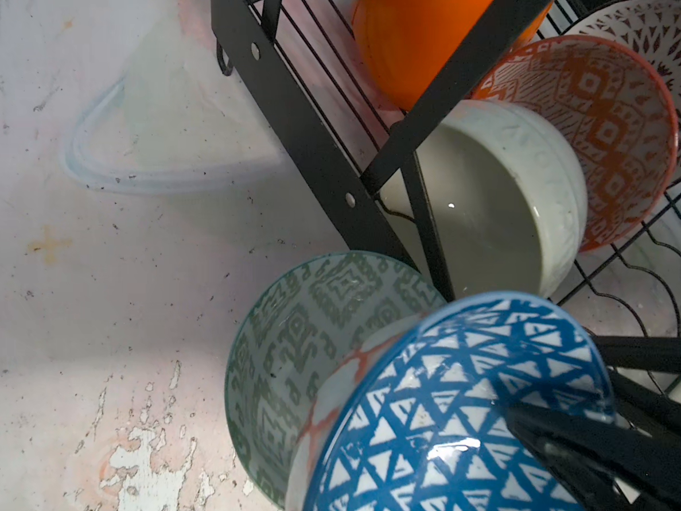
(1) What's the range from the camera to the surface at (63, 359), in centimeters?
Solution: 20
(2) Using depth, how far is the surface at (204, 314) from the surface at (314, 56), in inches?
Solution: 8
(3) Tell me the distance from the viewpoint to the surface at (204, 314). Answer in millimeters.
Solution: 234
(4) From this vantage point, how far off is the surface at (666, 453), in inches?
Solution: 4
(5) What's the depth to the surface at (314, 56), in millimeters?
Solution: 299
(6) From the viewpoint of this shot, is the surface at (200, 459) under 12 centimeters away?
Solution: No
